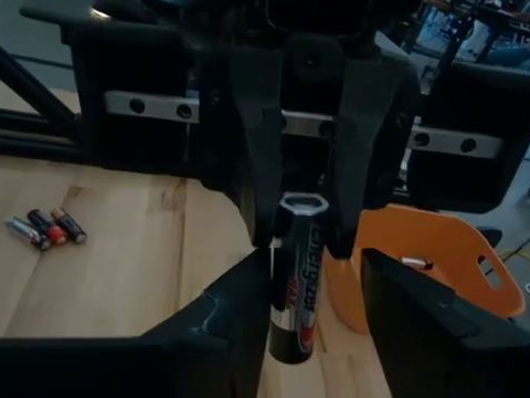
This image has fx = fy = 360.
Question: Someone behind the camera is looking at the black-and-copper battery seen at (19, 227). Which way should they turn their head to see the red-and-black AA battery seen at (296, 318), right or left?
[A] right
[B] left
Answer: [A] right

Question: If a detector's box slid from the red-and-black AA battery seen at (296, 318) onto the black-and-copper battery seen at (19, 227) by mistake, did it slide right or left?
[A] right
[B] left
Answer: [B] left

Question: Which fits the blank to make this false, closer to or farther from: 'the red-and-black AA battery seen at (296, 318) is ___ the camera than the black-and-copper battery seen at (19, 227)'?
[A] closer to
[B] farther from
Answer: [B] farther from

